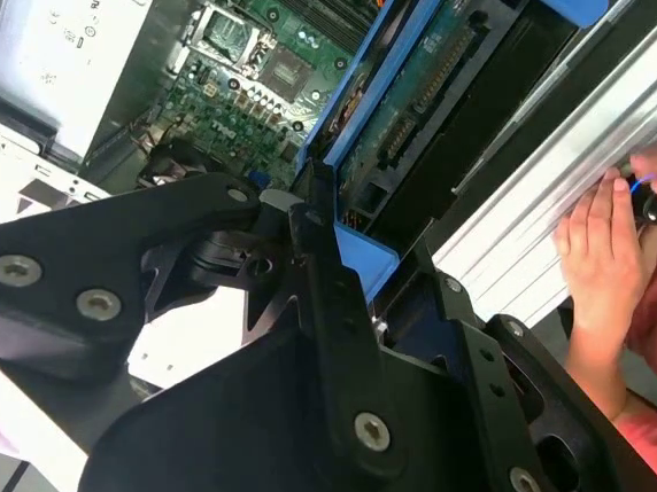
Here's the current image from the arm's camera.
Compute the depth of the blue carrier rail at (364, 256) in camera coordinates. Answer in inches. That's 5 inches.
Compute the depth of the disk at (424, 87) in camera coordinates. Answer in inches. That's 5 inches.
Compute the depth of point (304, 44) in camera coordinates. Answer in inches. That's 16 inches.
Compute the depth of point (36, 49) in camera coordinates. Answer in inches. That's 12 inches.
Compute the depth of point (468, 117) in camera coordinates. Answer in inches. That's 4 inches.
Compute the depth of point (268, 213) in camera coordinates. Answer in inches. That's 4 inches.
